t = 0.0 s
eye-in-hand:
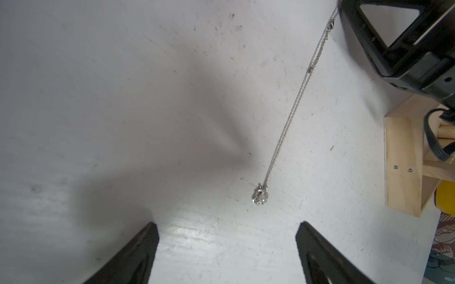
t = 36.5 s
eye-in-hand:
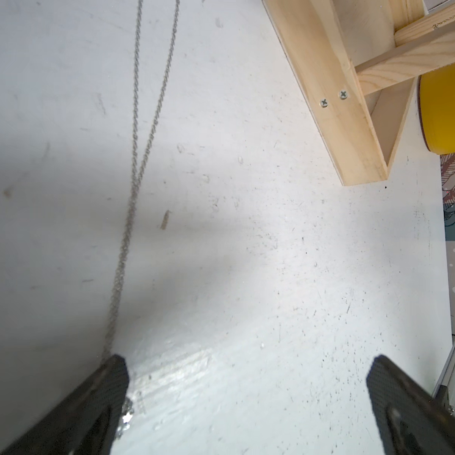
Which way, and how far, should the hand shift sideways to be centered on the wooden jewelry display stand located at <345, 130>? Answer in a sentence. The sideways correction needed to align the end effector with the wooden jewelry display stand located at <345, 130> is 7.5 centimeters right.
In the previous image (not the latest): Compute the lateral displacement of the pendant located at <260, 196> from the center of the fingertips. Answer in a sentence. The TCP must translate sideways to align with the pendant located at <260, 196>, by 2.9 centimeters right.
